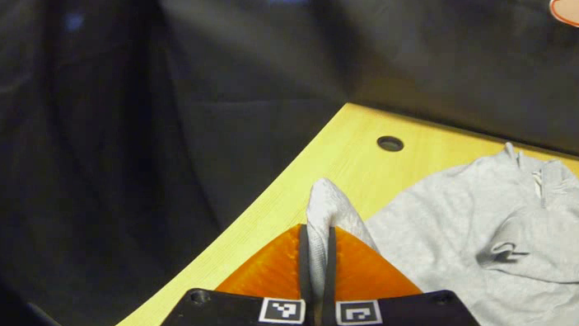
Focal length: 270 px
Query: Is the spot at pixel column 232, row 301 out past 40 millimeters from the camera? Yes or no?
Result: Yes.
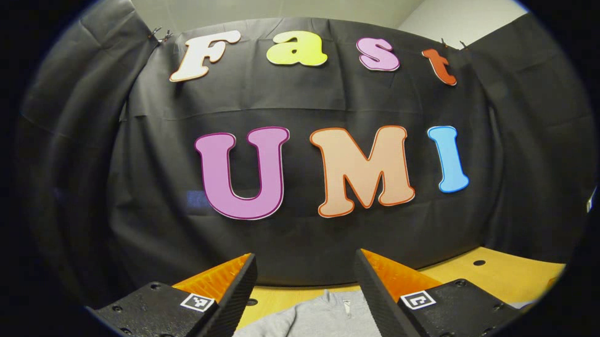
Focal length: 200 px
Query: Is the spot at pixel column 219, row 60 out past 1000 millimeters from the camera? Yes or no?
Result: No.
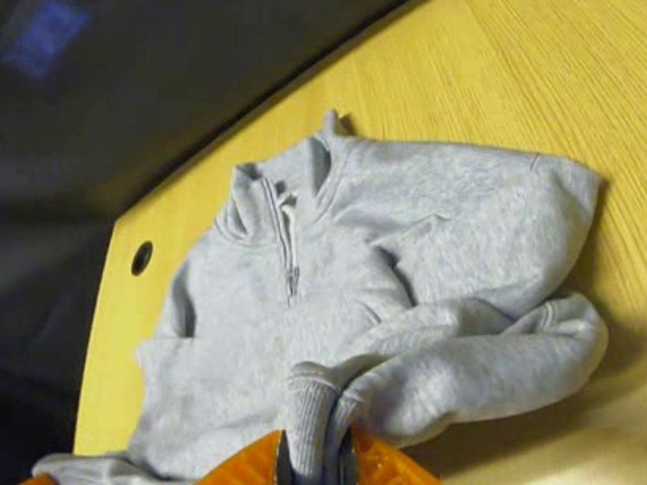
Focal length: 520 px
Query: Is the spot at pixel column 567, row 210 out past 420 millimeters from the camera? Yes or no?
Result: No.
